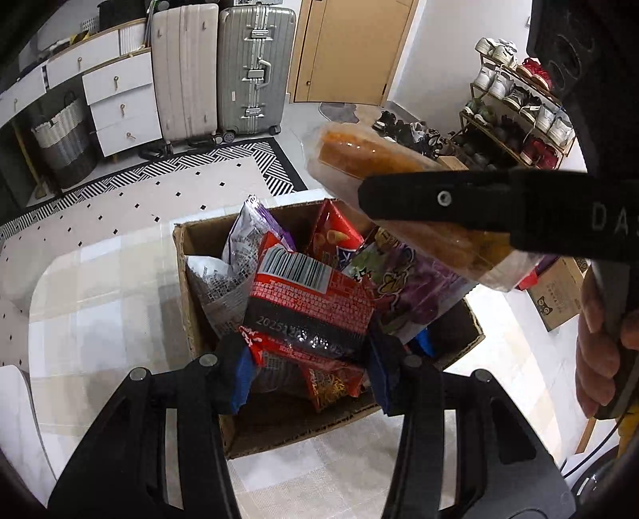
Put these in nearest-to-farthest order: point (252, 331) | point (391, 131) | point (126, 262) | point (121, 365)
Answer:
point (252, 331) → point (121, 365) → point (126, 262) → point (391, 131)

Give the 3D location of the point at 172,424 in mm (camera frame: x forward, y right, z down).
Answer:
(170, -140, 175)

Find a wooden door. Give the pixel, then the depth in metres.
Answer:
(351, 48), 1.685 metres

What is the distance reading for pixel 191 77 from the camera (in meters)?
1.018

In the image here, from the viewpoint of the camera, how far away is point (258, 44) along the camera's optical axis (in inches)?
39.25

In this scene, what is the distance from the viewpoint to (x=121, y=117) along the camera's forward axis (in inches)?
37.70

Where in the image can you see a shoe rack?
(519, 115)

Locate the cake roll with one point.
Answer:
(359, 156)

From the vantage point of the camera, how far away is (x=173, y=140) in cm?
129.5

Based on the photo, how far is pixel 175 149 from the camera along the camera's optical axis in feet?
4.281

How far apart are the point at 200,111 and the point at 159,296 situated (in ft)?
4.728

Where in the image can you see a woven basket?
(64, 139)

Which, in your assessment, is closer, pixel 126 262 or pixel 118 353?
pixel 118 353

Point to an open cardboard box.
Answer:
[200, 319]

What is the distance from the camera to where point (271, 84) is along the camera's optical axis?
1.259 metres

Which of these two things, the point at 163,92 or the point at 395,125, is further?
the point at 395,125

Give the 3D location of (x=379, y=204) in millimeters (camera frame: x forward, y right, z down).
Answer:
(92, 26, -18)

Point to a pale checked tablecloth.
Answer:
(100,311)

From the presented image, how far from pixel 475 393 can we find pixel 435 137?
2229 mm

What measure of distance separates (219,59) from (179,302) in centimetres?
142.1

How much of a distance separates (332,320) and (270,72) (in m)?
1.580

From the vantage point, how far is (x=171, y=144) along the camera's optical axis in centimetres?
131.5

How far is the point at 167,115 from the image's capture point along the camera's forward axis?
1.135m
